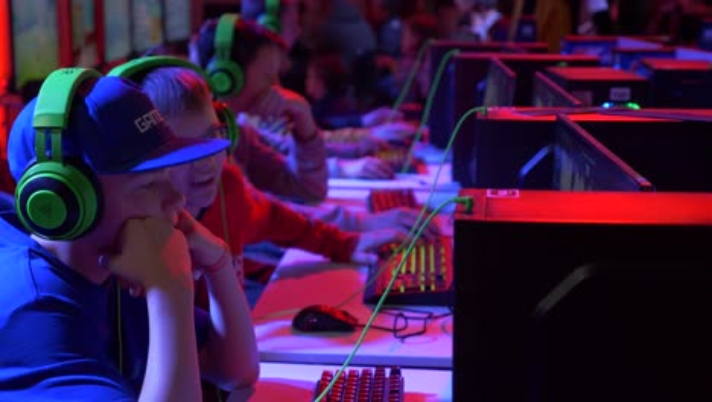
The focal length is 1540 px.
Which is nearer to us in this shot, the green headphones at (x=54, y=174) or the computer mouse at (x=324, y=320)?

The green headphones.

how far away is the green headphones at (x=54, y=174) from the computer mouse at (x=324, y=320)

73 centimeters.

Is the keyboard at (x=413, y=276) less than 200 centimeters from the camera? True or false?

False.

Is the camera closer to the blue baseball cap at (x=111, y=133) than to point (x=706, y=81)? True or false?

True.

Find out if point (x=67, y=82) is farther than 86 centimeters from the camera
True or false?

True.

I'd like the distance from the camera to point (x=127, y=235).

196 centimeters.

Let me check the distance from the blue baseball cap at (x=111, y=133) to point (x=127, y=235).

13 centimeters.

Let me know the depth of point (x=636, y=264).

173 centimeters.

